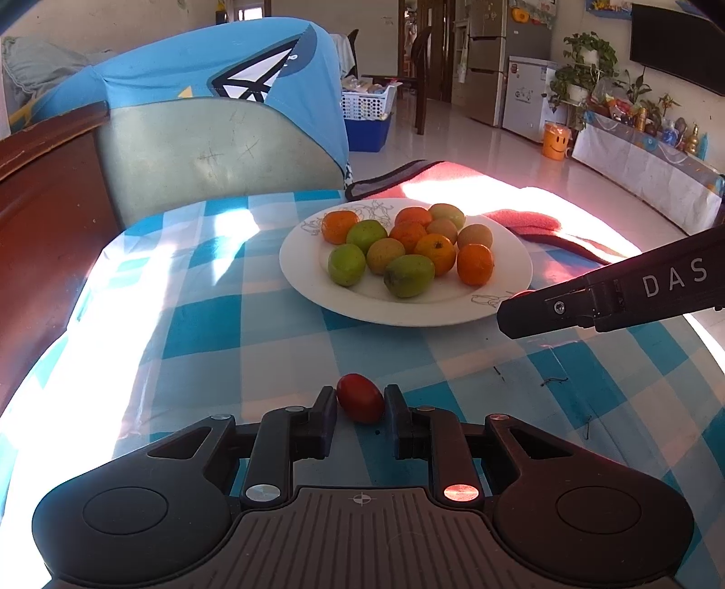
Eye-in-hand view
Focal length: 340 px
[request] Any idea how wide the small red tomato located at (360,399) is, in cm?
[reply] 1.8
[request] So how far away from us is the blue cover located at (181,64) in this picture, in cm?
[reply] 26.6
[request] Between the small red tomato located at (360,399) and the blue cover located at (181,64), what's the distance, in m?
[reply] 0.401
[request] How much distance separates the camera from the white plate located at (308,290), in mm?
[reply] 224
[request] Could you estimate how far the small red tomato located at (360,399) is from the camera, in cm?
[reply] 14.5
